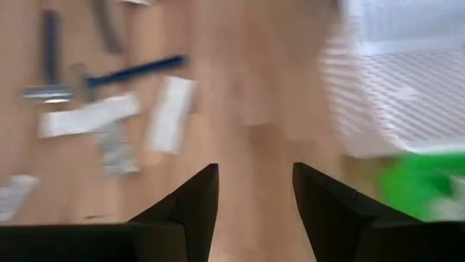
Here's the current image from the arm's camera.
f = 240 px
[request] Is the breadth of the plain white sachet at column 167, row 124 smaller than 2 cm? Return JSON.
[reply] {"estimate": false}
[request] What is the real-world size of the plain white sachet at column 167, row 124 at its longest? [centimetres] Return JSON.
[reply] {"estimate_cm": 8.2}
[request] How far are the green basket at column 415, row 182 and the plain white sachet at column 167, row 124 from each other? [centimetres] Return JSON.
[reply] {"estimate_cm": 26.0}
